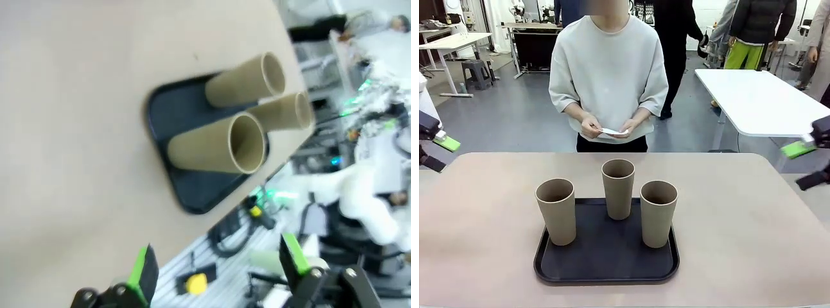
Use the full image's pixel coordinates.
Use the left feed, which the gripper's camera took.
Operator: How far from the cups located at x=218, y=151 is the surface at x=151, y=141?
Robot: Looks like 13.6 centimetres.
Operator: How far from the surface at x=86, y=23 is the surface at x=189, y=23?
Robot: Looks like 23.4 centimetres.
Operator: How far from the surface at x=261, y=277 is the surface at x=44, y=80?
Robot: Looks like 74.9 centimetres.
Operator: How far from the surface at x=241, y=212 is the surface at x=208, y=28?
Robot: Looks like 57.9 centimetres.
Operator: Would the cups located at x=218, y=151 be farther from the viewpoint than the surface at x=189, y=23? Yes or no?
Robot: No
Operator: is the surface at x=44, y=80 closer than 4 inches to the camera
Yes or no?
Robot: No
